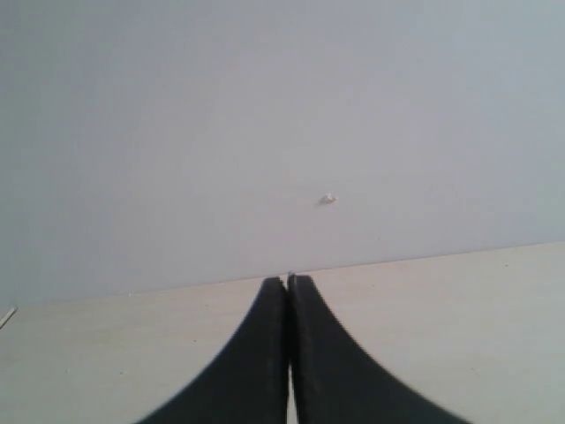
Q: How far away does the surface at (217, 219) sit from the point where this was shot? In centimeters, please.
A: about 69.2 cm
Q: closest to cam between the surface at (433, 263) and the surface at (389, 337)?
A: the surface at (389, 337)
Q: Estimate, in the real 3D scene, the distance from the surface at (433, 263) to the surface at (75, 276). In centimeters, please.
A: about 58.5 cm
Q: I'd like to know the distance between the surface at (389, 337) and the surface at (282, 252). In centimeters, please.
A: about 23.7 cm
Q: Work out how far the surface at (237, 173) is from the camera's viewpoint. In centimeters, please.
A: about 66.9 cm
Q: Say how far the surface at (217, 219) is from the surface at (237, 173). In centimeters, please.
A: about 8.3 cm
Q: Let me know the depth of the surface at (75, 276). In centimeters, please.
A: about 69.8 cm
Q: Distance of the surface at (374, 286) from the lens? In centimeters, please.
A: about 67.8 cm
